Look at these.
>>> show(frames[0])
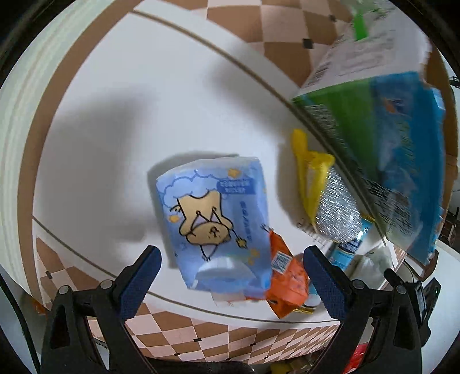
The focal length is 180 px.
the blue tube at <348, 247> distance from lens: 0.173 m.
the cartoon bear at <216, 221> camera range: 0.101 m.
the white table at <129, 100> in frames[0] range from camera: 0.091 m.
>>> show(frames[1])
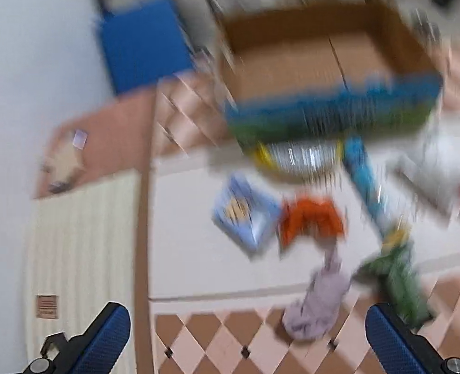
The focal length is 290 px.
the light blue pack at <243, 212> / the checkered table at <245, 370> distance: 0.195 m.
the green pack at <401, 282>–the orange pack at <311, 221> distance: 0.130 m.
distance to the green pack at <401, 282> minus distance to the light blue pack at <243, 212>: -0.087 m.
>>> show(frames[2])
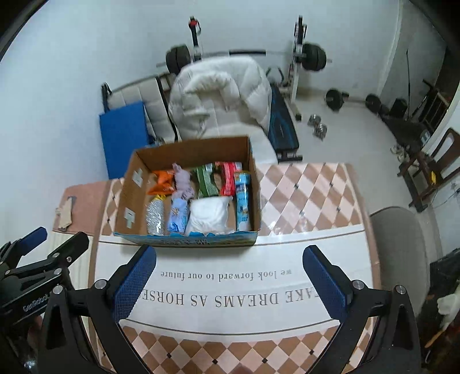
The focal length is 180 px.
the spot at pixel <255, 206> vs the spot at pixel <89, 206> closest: The spot at pixel <255, 206>.
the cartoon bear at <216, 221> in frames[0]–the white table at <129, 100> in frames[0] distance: 0.101 m.
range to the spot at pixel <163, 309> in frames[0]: 0.156 m.
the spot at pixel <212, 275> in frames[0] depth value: 0.107 m.
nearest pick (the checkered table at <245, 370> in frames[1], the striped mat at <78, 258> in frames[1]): The checkered table.
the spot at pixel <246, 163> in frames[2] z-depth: 0.499 m.
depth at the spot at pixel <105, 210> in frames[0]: 0.110 m.
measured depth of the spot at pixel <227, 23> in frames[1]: 0.464 m.
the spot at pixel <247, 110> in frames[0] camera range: 0.114 m.
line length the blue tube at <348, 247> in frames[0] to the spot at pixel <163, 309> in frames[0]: 0.229 m.
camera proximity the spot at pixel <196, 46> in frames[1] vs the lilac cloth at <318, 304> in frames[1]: The lilac cloth at <318, 304> in frames[1].
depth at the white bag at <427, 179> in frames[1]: 0.328 m.
